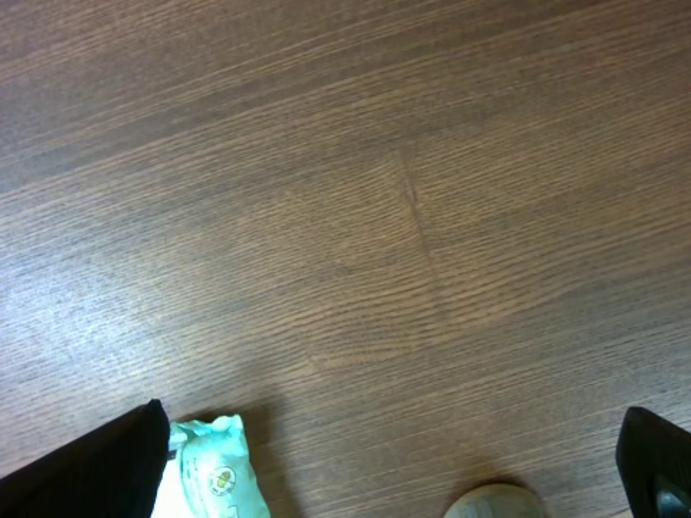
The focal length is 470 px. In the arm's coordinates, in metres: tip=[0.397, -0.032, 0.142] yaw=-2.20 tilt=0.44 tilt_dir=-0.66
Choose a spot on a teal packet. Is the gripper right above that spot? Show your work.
Teal packet: pixel (210, 465)
Where the gripper would land: (390, 328)
Offset right in the image: about -0.082 m
Offset up in the image: about -0.060 m
Image right, in the arm's axes = (cos(yaw), sin(yaw)) = (cos(-2.20), sin(-2.20)) = (-0.589, -0.808)
Image up, in the arm's axes = (-sin(yaw), cos(yaw)) = (0.808, -0.589)
Move = offset right * image right + offset up * image up = -0.082 * (-0.589, -0.808) + (-0.060) * (0.808, -0.589) = (0.000, 0.102) m
New position = tip + move = (0.397, -0.032) + (0.000, 0.102) = (0.397, 0.070) m
Length of the move = sqrt(0.000^2 + 0.102^2) = 0.102 m
Lined up (within 0.02 m)? 0.102 >= 0.02, so no
